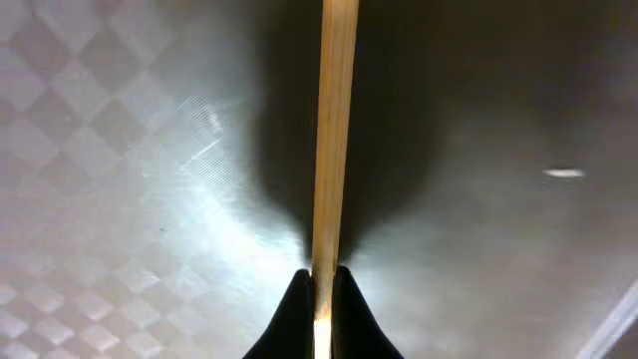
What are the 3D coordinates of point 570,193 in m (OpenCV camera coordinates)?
(0.072, 0.004, 0.091)

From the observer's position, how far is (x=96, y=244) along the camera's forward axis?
0.108 metres

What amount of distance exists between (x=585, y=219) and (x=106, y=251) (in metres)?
0.152

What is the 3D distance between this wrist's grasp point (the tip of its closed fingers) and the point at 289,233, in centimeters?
2.0

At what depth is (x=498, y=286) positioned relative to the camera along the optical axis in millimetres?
106

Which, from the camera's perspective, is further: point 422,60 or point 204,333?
point 204,333

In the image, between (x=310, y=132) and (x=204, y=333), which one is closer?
(x=310, y=132)

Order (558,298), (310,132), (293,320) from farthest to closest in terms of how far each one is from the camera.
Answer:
(558,298) > (310,132) > (293,320)

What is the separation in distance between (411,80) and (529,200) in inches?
1.98

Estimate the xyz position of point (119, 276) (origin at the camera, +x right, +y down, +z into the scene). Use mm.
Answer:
(-70, 35, 114)

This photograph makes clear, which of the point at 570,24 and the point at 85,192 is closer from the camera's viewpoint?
the point at 570,24

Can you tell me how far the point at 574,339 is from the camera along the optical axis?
115 millimetres

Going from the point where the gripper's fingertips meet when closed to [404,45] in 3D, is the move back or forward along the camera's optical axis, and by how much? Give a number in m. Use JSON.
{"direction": "back", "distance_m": 0.018}

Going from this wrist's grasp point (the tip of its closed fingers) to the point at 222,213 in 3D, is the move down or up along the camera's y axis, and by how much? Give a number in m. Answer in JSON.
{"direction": "up", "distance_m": 0.024}

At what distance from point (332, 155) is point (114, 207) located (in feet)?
0.235

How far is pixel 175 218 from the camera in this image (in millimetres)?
102

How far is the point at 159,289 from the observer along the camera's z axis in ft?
0.379

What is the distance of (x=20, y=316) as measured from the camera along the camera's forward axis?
126 millimetres

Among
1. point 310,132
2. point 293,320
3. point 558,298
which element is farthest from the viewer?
point 558,298

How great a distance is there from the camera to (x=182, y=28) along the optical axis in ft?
0.255

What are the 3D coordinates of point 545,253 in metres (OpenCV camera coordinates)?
(0.071, 0.023, 0.100)

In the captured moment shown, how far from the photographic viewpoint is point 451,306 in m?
0.111

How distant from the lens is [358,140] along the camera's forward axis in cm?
8.7

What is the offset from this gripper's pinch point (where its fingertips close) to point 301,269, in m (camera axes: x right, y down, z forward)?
(-0.004, -0.007, 0.005)

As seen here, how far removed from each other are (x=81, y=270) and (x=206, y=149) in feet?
0.232

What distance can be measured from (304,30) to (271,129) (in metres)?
0.026

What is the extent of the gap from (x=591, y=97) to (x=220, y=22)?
0.093m
